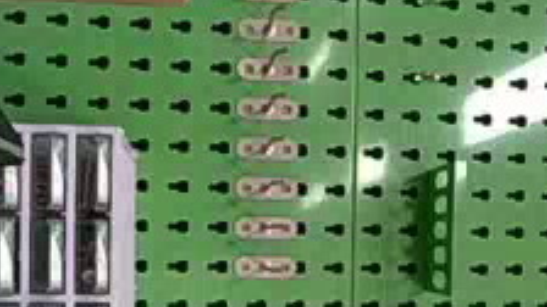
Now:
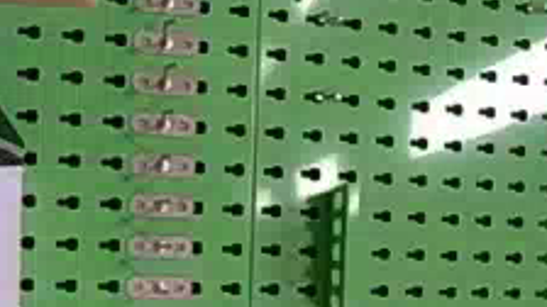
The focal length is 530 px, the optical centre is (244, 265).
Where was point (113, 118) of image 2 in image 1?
[220, 104]
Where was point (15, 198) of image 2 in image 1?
[132, 183]
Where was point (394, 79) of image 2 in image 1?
[491, 57]
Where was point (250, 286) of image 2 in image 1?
[352, 265]
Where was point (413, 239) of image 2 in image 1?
[512, 217]
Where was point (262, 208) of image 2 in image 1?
[363, 188]
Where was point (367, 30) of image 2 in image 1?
[465, 9]
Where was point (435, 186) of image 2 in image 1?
[534, 164]
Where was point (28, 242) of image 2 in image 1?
[142, 225]
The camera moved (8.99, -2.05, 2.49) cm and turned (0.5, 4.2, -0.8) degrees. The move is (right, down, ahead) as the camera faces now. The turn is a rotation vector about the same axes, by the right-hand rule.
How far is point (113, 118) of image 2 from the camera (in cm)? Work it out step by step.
Match in image 1: (220, 104)
Lens distortion: small
Corrected for the turn = (220, 104) rotated by (-0.5, -4.2, 0.8) degrees = (183, 108)
Parallax in x = 183 − 113 = 70 px
Pixels from centre = 183 − 244 = -61 px
Depth = (focal length × move right − pixels from centre × move ahead) / parallax = (530 × 8.99 − (-61) × 2.49) / 70 = (4764.7 − (-151.89)) / 70 = 4916.59 / 70 = 70.2 cm
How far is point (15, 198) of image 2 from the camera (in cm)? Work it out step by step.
Match in image 1: (132, 183)
Lens distortion: small
Corrected for the turn = (132, 183) rotated by (-0.5, -4.2, 0.8) degrees = (92, 184)
Parallax in x = 92 − 15 = 77 px
Pixels from centre = 92 − 244 = -152 px
Depth = (focal length × move right − pixels from centre × move ahead) / parallax = (530 × 8.99 − (-152) × 2.49) / 77 = (4764.7 − (-378.48)) / 77 = 5143.18 / 77 = 66.8 cm
